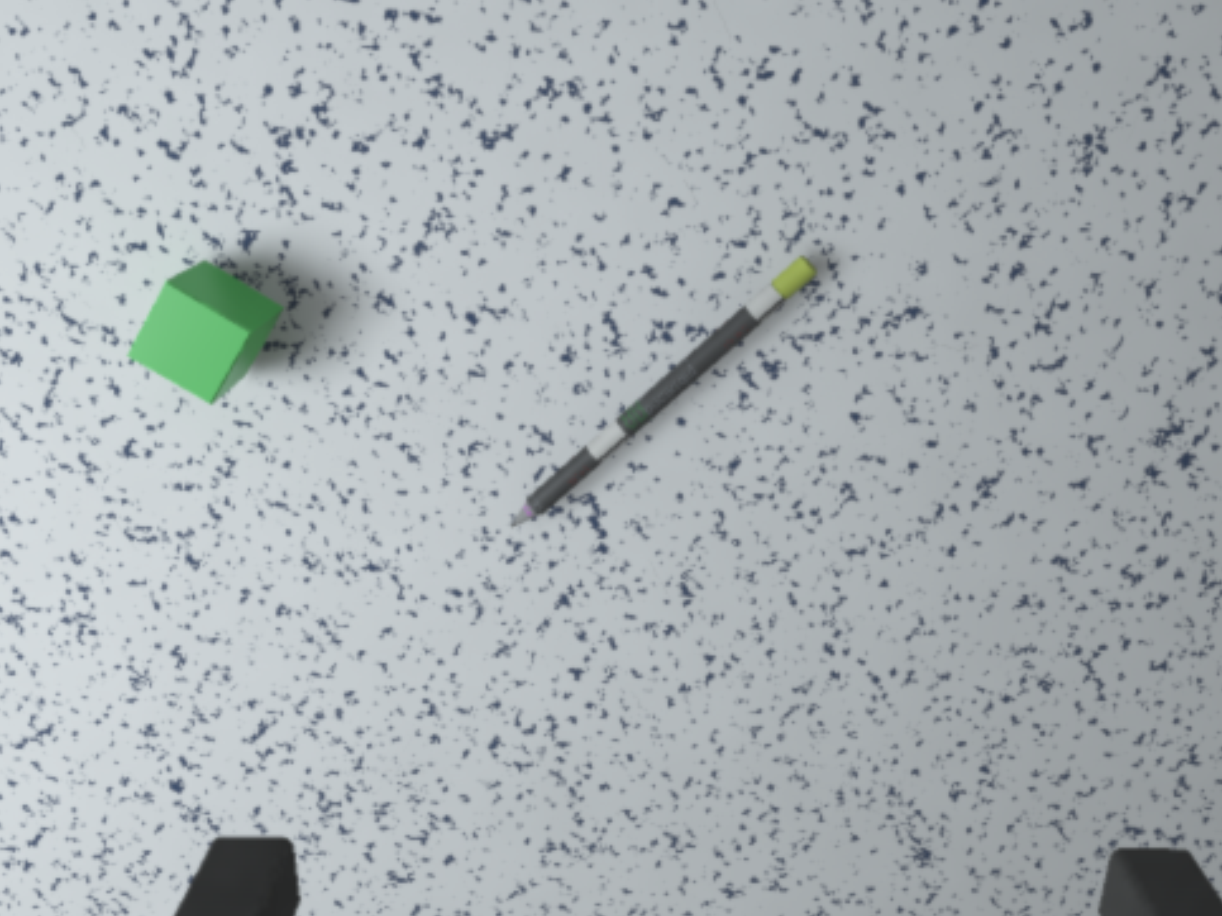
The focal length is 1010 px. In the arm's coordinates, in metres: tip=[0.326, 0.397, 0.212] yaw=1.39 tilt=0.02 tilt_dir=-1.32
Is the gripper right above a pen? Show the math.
Pen: at (669, 388)
Spot straight below the gripper: (670, 356)
Offset right in the image ≈ 0.000 m
Offset up in the image ≈ -0.007 m
Image right, in the arm's axes = (cos(yaw), sin(yaw)) = (cos(1.39), sin(1.39)) = (0.180, 0.984)
Image up, in the arm's axes = (-sin(yaw), cos(yaw)) = (-0.984, 0.180)
Move = offset right · image right + offset up · image up = 0.000 · (0.180, 0.984) + (-0.007) · (-0.984, 0.180) = (0.007, -0.001) m
Goal = tip + move = (0.326, 0.397) + (0.007, -0.001) = (0.333, 0.396) m
Distance to move = √(0.007² + (-0.001)²) = 0.007 m
Lined up (within 0.02 m)? 0.007 < 0.02, so yes
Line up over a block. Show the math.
Block: at (206, 330)
Spot straight below the gripper: (670, 356)
Offset right in the image ≈ -0.134 m
Offset up in the image ≈ 0.014 m
Image right, in the arm's axes = (cos(yaw), sin(yaw)) = (cos(1.39), sin(1.39)) = (0.180, 0.984)
Image up, in the arm's axes = (-sin(yaw), cos(yaw)) = (-0.984, 0.180)
Move = offset right · image right + offset up · image up = -0.134 · (0.180, 0.984) + 0.014 · (-0.984, 0.180) = (-0.038, -0.129) m
Goal = tip + move = (0.326, 0.397) + (-0.038, -0.129) = (0.288, 0.268) m
Distance to move = √((-0.038)² + (-0.129)²) = 0.134 m
Lined up to begin with (within 0.02 m)? 0.134 ≥ 0.02, so no
